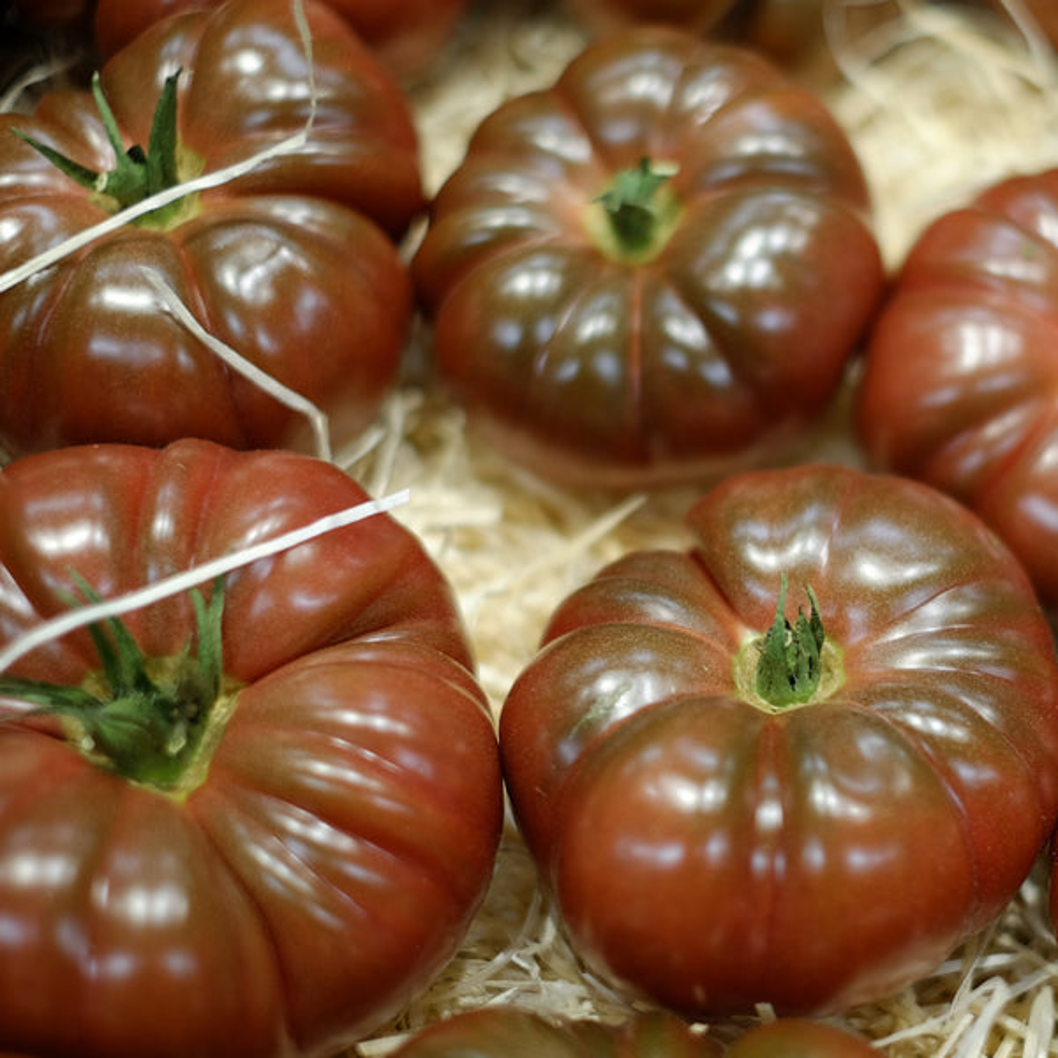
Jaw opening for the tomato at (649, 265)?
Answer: Just about 9 cm.
